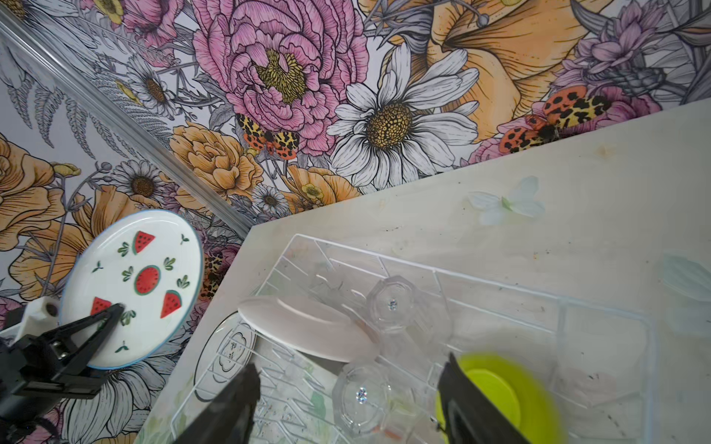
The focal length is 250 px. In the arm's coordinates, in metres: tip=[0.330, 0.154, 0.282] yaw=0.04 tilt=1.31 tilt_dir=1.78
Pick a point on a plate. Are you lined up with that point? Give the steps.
Plate: at (139, 267)
Spot straight below the gripper: below the image
Gap right in the image ≈ -0.355 m
Gap up in the image ≈ 0.200 m
Image right, in the arm's axes = (cos(yaw), sin(yaw)) = (cos(0.04), sin(0.04)) = (0.999, 0.040)
Image up, in the arm's axes = (-sin(yaw), cos(yaw)) = (-0.040, 0.999)
Move = gap right × image right + gap up × image up = -0.355 × (0.999, 0.040) + 0.200 × (-0.040, 0.999) = (-0.363, 0.186) m
Goal = tip + move = (0.330, 0.154) + (-0.363, 0.186) = (-0.033, 0.340) m
Length of the move = √((-0.363)² + 0.186²) = 0.408 m
Lined up (within 0.02 m)? 0.408 ≥ 0.02, so no
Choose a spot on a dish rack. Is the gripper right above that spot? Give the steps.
Dish rack: at (586, 346)
Spot straight below the gripper: below the image
Gap right in the image ≈ 0.136 m
Gap up in the image ≈ 0.078 m
Image right, in the arm's axes = (cos(yaw), sin(yaw)) = (cos(0.04), sin(0.04)) = (0.999, 0.040)
Image up, in the arm's axes = (-sin(yaw), cos(yaw)) = (-0.040, 0.999)
Move = gap right × image right + gap up × image up = 0.136 × (0.999, 0.040) + 0.078 × (-0.040, 0.999) = (0.133, 0.083) m
Goal = tip + move = (0.330, 0.154) + (0.133, 0.083) = (0.463, 0.237) m
Length of the move = √(0.133² + 0.083²) = 0.157 m
Lined up (within 0.02 m)? 0.157 ≥ 0.02, so no
